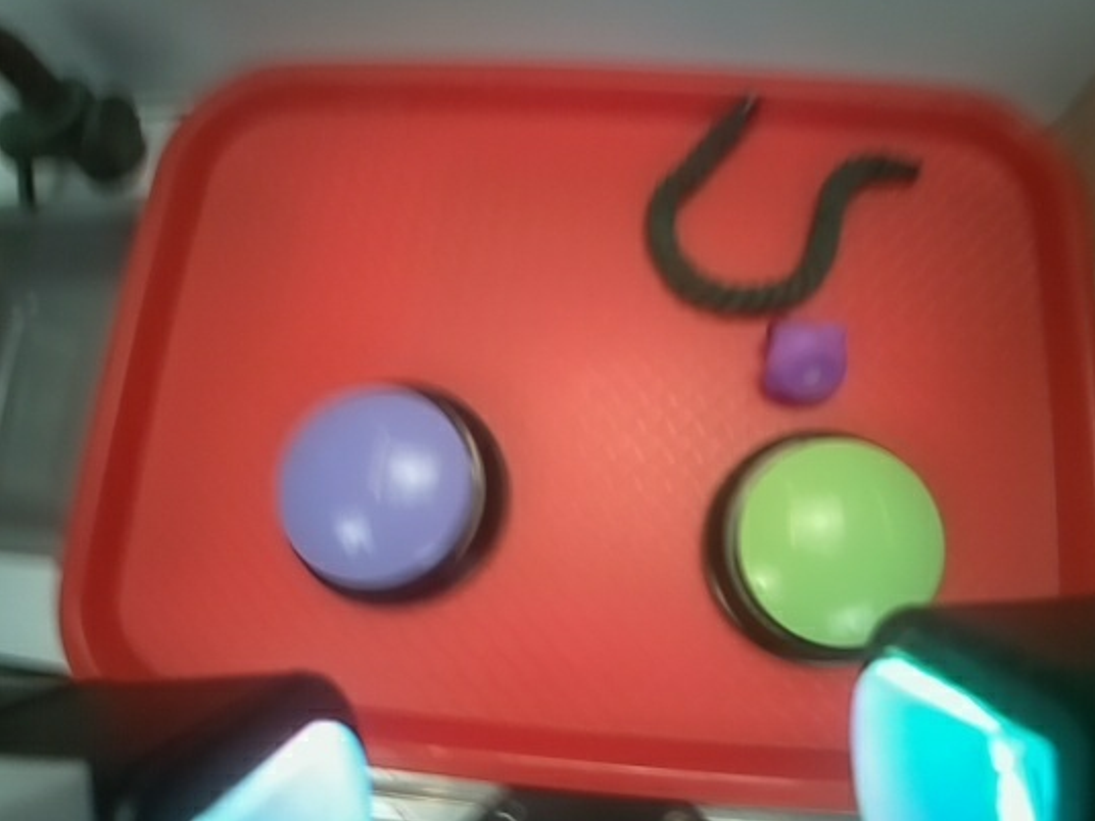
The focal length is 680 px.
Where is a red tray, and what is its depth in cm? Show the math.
Location: (354, 227)
Endpoints: (574, 787), (634, 75)
Size in pixels = sqrt((634 - 574)**2 + (787 - 75)**2) = 715 px
True size ~ 29.3 cm
Distance = focal length * true size / size in pixels = 680 * 29.3 / 715 = 27.9 cm
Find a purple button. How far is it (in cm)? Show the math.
Location: (381, 478)
Endpoints: (288, 537), (467, 439)
Size in pixels = sqrt((467 - 288)**2 + (537 - 439)**2) = 204 px
True size ~ 7.2 cm
Distance = focal length * true size / size in pixels = 680 * 7.2 / 204 = 24.0 cm
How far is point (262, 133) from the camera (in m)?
0.294
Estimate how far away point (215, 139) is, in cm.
29.1
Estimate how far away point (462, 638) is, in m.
0.254
